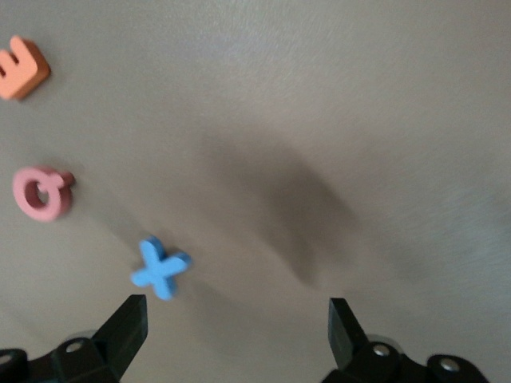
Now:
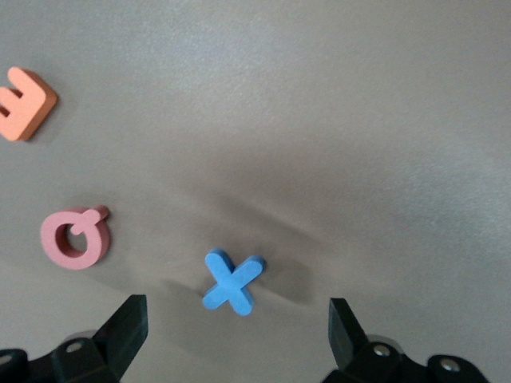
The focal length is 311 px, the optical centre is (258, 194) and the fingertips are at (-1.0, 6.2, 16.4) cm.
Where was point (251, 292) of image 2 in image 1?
[174, 282]
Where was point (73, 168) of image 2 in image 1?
[52, 135]
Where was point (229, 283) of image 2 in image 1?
[156, 270]
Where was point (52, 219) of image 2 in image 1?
[24, 173]
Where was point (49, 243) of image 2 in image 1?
[18, 192]
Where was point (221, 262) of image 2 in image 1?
[153, 250]
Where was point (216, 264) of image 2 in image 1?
[149, 251]
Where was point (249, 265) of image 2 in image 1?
[176, 261]
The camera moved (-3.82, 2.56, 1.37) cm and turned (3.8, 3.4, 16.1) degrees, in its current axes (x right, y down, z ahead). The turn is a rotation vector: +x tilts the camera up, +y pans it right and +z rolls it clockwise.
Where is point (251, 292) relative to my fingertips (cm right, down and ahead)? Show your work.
Same point in image 1: (174, 282)
Lens distortion: small
Corrected for the turn = (174, 282) rotated by (-3.8, -3.4, -16.1) degrees = (184, 330)
Disparity in x = 184 - 251 = -67 px
Pixels from centre = 184 - 258 = -74 px
Depth = (focal length × move right - pixels from centre × move ahead) / disparity = (311 × (-3.82) - (-74) × 1.37) / (-67) = (-1188.02 - (-101.38)) / (-67) = -1086.64 / (-67) = 16.2 cm
Right of the camera = (x - centre x) × depth / focal length = (251 - 258) × 16.2 / 311 = -0.4 cm
Down from the camera = (y - centre y) × depth / focal length = (292 - 194) × 16.2 / 311 = 5.1 cm
From the fingertips = (right, down, depth) - fingertips = (-0.4, 5.1, 16.2) - (-1.0, 6.2, 16.4) = (0.6, -1.1, -0.2) cm
Would the fingertips close on that exact spot? maybe
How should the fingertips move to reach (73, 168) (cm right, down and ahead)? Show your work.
Same point in image 1: (52, 135)
Lens distortion: small
Corrected for the turn = (52, 135) rotated by (-3.8, -3.4, -16.1) degrees = (20, 218)
Disparity in x = 20 - 73 = -53 px
Pixels from centre = 20 - 258 = -238 px
Depth = (focal length × move right - pixels from centre × move ahead) / disparity = (311 × (-3.82) - (-238) × 1.37) / (-53) = (-1188.02 - (-326.06)) / (-53) = -861.96 / (-53) = 16.3 cm
Right of the camera = (x - centre x) × depth / focal length = (73 - 258) × 16.3 / 311 = -9.7 cm
Down from the camera = (y - centre y) × depth / focal length = (168 - 194) × 16.3 / 311 = -1.4 cm
From the fingertips = (right, down, depth) - fingertips = (-9.7, -1.4, 16.3) - (-1.0, 6.2, 16.4) = (-8.7, -7.6, -0.1) cm
Would the fingertips close on that exact spot? no
